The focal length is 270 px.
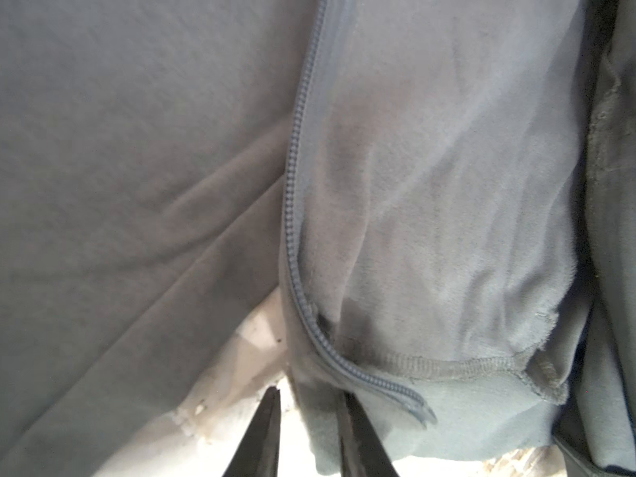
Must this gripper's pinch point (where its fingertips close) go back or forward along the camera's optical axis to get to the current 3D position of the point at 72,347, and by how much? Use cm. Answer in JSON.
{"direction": "back", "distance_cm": 2.0}

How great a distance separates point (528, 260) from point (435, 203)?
7.5 centimetres

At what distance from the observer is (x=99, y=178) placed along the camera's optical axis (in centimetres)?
7.4

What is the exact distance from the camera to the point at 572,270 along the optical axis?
160 mm

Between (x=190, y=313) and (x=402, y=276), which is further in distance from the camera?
(x=402, y=276)

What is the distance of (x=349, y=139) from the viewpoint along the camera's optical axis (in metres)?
0.093

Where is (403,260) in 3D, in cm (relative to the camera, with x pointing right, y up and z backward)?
(3.5, -0.9, -11.0)

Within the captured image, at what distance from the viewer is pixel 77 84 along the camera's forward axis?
71 mm

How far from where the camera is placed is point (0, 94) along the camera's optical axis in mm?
65

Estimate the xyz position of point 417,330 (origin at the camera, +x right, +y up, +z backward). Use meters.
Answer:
(0.043, -0.038, -0.115)

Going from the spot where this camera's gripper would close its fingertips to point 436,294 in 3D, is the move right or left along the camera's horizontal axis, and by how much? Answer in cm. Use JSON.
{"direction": "right", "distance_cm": 5.7}

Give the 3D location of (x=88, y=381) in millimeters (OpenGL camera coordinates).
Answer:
(-66, -38, -72)

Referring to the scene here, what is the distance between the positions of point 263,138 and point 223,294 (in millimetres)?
50

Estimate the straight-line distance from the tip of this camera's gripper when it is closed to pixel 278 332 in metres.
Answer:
0.026

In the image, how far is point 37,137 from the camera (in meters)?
0.068

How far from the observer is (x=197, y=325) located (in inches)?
3.31

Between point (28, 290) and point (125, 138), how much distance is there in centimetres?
4.7

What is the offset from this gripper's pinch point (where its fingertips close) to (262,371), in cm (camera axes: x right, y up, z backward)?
(-1.7, 0.8, -0.7)

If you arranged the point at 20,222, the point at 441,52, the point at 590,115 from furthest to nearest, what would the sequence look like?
the point at 590,115 → the point at 441,52 → the point at 20,222

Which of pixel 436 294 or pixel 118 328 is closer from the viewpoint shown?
pixel 118 328

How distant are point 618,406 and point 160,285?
0.253m

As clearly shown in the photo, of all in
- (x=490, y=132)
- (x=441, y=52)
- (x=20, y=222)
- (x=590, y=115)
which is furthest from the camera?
(x=590, y=115)

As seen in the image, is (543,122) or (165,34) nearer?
(165,34)

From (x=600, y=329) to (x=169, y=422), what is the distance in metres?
0.239

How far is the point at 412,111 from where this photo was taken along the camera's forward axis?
100 millimetres

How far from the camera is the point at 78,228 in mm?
72

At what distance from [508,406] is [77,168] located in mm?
205
